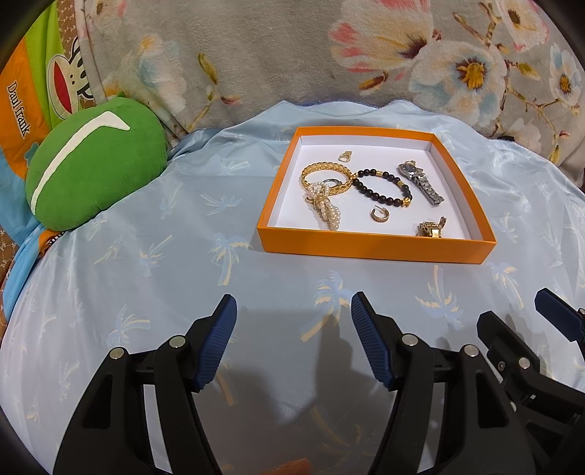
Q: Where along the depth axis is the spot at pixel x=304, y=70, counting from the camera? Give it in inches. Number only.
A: 12.1
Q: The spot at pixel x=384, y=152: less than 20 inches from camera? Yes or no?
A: yes
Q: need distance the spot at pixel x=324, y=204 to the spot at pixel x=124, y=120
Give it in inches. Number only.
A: 17.0
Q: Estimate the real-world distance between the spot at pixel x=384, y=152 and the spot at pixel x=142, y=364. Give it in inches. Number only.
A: 13.2
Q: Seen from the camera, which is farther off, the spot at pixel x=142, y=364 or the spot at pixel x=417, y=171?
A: spot at pixel x=417, y=171
